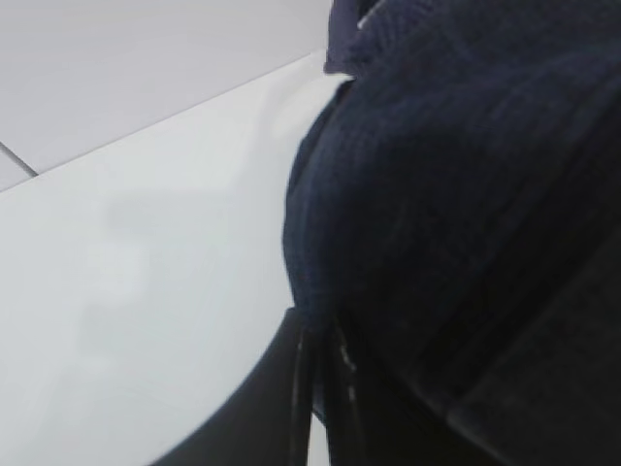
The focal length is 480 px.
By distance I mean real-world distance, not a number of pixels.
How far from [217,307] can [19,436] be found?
4.73 inches

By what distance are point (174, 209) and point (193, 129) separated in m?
0.073

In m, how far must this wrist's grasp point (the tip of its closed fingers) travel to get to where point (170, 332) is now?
0.162

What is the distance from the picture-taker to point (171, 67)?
368mm

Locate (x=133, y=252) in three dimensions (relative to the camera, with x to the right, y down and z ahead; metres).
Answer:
(-0.110, 0.022, 0.298)

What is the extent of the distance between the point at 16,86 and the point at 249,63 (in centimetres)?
16.9

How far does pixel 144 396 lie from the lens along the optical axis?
242mm

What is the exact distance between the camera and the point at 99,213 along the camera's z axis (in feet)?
1.072

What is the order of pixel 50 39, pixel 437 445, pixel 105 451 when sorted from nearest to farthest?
pixel 437 445
pixel 105 451
pixel 50 39

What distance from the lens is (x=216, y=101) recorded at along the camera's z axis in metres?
0.366

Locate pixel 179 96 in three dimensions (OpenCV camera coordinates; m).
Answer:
(-0.105, -0.097, 0.385)

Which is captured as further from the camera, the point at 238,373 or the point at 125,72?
the point at 125,72

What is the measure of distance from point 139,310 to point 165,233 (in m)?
0.051

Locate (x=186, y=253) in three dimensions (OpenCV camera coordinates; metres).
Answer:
(-0.074, 0.022, 0.286)

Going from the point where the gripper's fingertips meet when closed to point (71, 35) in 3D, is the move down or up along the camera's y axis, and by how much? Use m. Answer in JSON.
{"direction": "up", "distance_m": 0.155}

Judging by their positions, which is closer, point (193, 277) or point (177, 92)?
point (193, 277)

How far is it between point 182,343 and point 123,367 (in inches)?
1.35

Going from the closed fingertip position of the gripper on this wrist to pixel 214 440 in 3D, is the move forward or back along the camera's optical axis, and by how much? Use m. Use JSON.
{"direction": "back", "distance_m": 0.049}

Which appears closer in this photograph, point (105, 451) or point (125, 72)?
point (105, 451)

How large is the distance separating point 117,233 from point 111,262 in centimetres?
2.2

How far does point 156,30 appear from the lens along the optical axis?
0.344 meters

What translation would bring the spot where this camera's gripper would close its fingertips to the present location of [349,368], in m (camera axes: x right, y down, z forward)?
(0.006, -0.002, -0.025)

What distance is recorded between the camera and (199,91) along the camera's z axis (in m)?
0.387

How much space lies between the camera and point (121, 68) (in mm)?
356

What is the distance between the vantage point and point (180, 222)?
0.988ft

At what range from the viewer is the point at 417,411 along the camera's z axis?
0.261 ft

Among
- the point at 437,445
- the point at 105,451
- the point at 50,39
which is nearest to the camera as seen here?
the point at 437,445
